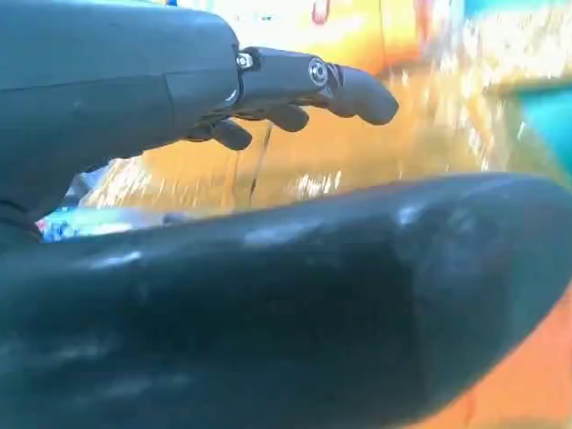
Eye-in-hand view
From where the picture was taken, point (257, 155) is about 285 millimetres away.
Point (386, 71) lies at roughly 321 millimetres from the camera.
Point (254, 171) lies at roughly 273 millimetres from the camera.
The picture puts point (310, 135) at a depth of 286 millimetres.
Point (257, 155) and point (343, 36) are 110 millimetres apart.
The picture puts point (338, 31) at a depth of 282 millimetres.
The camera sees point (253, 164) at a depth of 279 millimetres.
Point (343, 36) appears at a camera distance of 283 millimetres.
